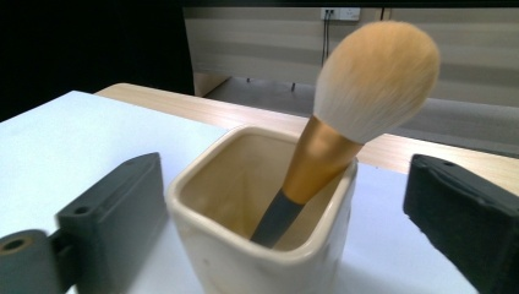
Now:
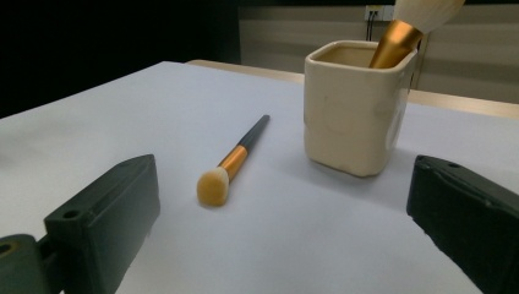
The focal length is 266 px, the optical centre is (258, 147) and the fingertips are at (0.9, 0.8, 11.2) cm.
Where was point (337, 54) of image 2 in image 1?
[243, 143]
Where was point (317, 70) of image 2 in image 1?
[180, 222]
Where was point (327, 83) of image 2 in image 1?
[200, 247]
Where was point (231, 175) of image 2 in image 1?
out of view
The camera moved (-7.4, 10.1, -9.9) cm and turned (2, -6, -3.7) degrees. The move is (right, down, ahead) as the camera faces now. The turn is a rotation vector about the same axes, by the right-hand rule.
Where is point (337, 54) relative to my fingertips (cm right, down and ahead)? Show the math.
In image 1: (243, 143)
Lens distortion: small
Without the rotation = (243, 143) rotated by (-2, 6, 3.7) degrees = (271, 152)
Disparity in y = 152 − 54 = 98 px
Pixels from centre = 152 − 147 = 5 px
Depth = (focal length × move down − pixels from centre × move ahead) / disparity = (266 × 10.1 − 5 × (-9.9)) / 98 = (2686.6 − (-49.5)) / 98 = 2736.1 / 98 = 27.9 cm
Right of the camera = (x − centre x) × depth / focal length = (337 − 258) × 27.9 / 266 = 8.3 cm
Down from the camera = (y − centre y) × depth / focal length = (54 − 147) × 27.9 / 266 = -9.8 cm
Offset = (right, down, depth) − fingertips = (8.3, -9.8, 27.9) − (0.9, 0.8, 11.2) = (7.4, -10.6, 16.7) cm
Between the fingers? no
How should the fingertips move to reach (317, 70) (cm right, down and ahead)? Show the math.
In image 1: (180, 222)
Lens distortion: small
Without the rotation = (180, 222) rotated by (-2, 6, 3.7) degrees = (204, 226)
Disparity in y = 226 − 70 = 156 px
Pixels from centre = 226 − 147 = 79 px
Depth = (focal length × move down − pixels from centre × move ahead) / disparity = (266 × 10.1 − 79 × (-9.9)) / 156 = (2686.6 − (-782.1)) / 156 = 3468.7 / 156 = 22.2 cm
Right of the camera = (x − centre x) × depth / focal length = (317 − 258) × 22.2 / 266 = 4.9 cm
Down from the camera = (y − centre y) × depth / focal length = (70 − 147) × 22.2 / 266 = -6.4 cm
Offset = (right, down, depth) − fingertips = (4.9, -6.4, 22.2) − (0.9, 0.8, 11.2) = (4.0, -7.2, 11.0) cm
Between the fingers? no
